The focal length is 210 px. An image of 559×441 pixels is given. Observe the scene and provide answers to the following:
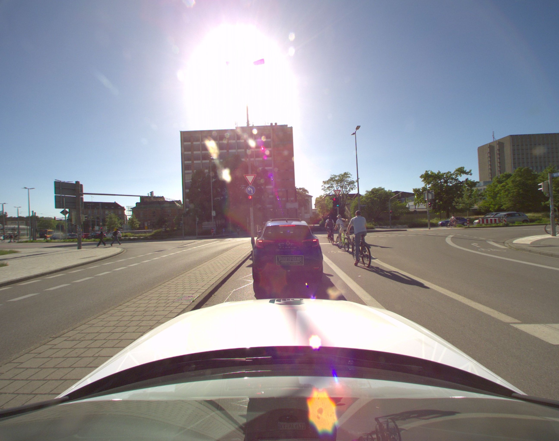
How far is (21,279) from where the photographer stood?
6846 mm

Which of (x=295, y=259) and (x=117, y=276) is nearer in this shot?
(x=295, y=259)

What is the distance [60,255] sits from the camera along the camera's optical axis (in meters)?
14.5

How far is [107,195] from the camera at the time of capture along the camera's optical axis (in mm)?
21652

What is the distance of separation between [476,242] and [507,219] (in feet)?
59.4

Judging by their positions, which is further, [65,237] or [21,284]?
[65,237]

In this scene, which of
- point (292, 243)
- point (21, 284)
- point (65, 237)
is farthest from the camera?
point (65, 237)

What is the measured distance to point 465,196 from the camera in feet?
118

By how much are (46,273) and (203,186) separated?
148 ft

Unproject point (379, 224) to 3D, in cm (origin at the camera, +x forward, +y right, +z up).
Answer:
(4450, 2052, -116)

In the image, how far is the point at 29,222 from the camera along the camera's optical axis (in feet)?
189

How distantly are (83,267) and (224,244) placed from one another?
7.95 meters

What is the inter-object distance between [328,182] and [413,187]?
93.1ft

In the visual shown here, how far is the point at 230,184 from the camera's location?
50828 millimetres

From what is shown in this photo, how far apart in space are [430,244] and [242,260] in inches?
403

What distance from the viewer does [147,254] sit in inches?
473

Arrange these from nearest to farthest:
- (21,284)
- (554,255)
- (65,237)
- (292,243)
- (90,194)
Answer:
(292,243) < (21,284) < (554,255) < (90,194) < (65,237)

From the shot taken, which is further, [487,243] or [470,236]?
[470,236]

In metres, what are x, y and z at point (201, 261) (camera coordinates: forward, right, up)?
(8.31, -3.25, -1.67)

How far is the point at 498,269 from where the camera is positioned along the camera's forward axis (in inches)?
241

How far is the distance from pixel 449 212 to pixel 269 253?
57.4 metres

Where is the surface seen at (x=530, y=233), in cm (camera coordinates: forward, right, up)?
(1310, 1550, -89)

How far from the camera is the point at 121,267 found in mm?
8174
